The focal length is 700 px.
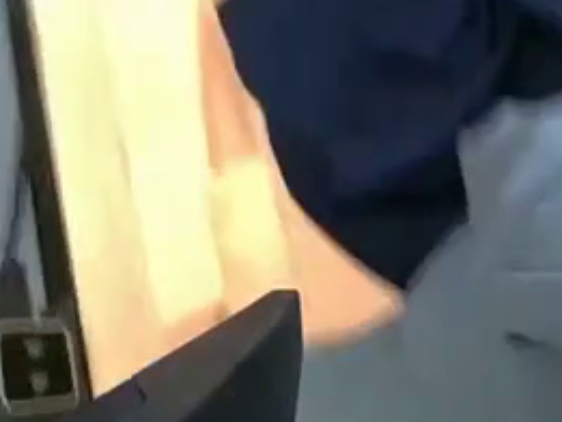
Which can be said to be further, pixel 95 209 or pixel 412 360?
pixel 95 209

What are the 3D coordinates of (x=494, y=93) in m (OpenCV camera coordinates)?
(0.091, -0.050, 0.287)

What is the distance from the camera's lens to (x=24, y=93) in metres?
0.475

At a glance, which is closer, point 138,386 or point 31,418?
point 138,386

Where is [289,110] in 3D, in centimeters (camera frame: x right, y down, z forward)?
(0.6, -5.1, 35.9)

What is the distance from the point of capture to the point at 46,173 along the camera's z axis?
1.488ft

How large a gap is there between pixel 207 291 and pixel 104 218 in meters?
0.085

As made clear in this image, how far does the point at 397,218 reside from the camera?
31.5 centimetres

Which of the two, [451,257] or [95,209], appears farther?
[95,209]

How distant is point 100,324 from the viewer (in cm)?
41.5

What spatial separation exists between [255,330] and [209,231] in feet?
0.983

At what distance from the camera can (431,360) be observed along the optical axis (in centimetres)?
29.7

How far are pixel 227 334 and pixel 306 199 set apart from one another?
0.265 metres

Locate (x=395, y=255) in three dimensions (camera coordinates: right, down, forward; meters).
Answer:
(0.053, 0.020, 0.319)

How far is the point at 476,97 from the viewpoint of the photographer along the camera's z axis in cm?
28.8

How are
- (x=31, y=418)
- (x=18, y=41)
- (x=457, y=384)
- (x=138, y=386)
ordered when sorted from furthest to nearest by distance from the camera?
(x=18, y=41) → (x=31, y=418) → (x=457, y=384) → (x=138, y=386)

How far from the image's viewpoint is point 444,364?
29.2 cm

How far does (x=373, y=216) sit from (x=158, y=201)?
0.139 m

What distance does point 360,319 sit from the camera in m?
0.334

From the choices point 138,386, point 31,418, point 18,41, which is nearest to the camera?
point 138,386

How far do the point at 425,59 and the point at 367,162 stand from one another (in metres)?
0.053

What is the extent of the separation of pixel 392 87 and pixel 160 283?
0.561 feet

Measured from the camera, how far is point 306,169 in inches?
13.81
